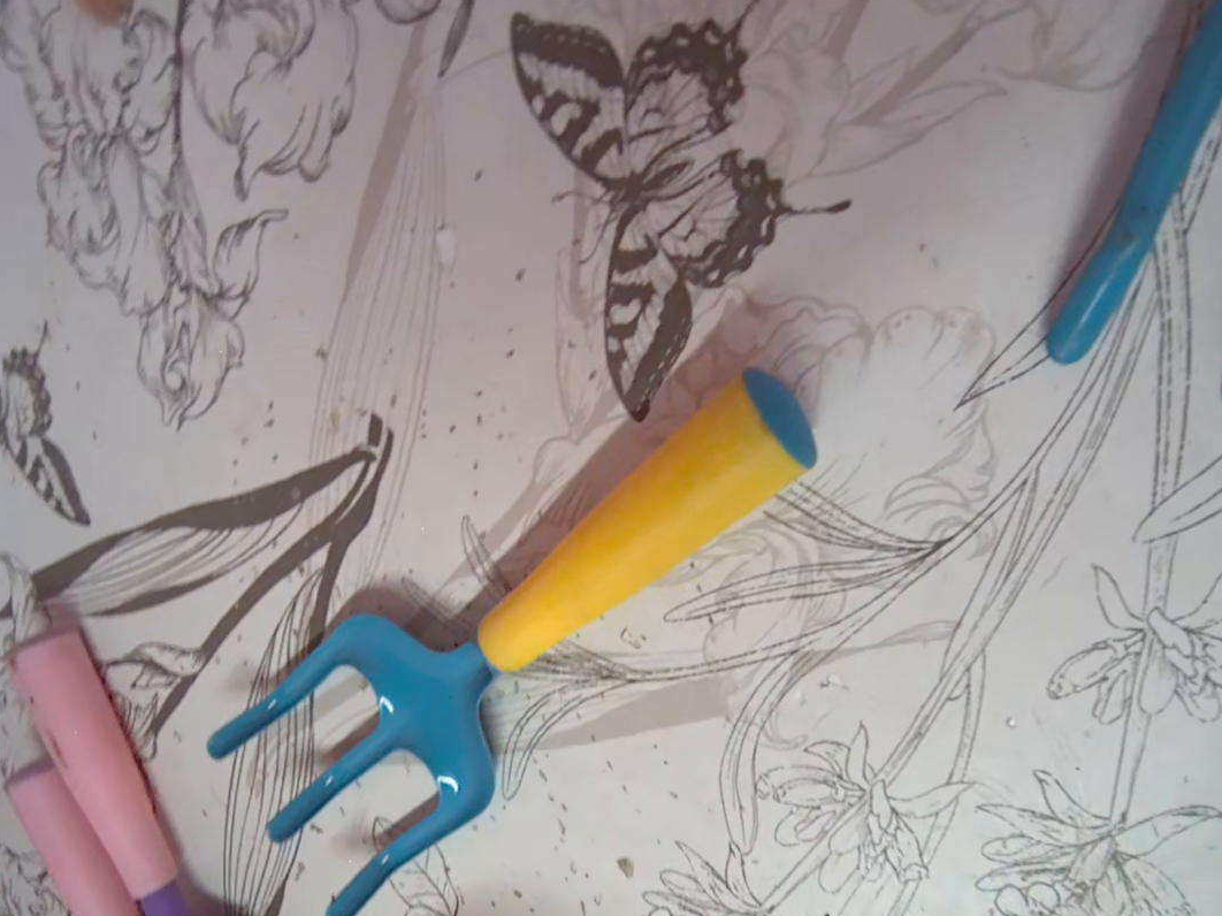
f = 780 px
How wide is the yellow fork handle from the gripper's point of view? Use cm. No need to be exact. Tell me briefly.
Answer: 2 centimetres
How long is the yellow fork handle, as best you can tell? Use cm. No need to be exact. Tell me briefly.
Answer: Somewhere around 10 centimetres.
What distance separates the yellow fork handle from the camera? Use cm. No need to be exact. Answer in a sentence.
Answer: It's about 16 centimetres away.
